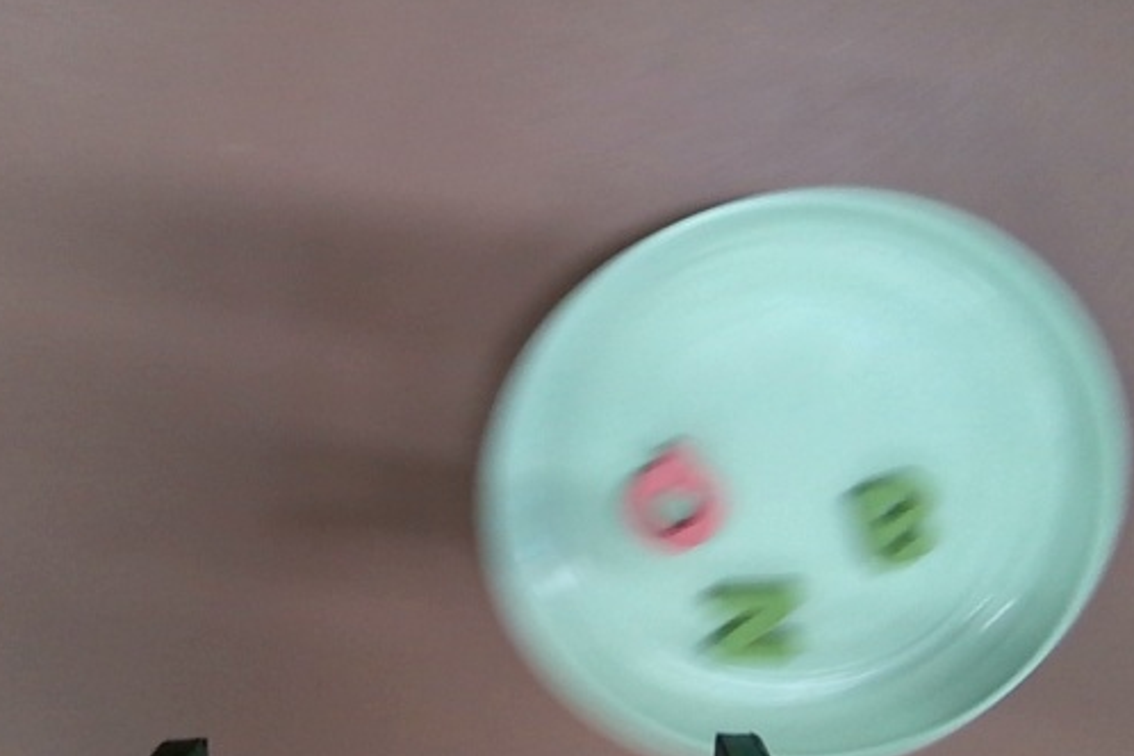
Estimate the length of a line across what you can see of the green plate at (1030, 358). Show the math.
Physical size ≈ 19.2 cm
Edge pixels: (698, 216), (912, 751)
Apparent size = √((912 - 698)² + (751 - 216)²) = 576 px
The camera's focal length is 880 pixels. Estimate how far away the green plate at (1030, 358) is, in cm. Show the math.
Distance from the camera = focal length · physical size / apparent size = 880 · 19.2 / 576 = 29.3 cm
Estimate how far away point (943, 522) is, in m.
0.30
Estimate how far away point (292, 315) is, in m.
0.30
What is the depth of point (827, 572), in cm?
31.0
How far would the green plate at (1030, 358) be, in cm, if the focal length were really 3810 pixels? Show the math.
Distance from the camera = focal length · physical size / apparent size = 3810 · 19.2 / 576 = 127.0 cm
